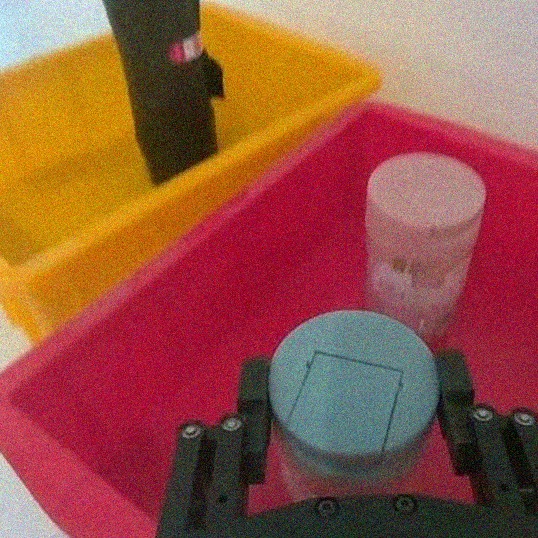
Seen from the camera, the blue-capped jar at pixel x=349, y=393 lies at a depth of 16.8 cm.
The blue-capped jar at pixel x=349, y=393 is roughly 4.9 cm across.
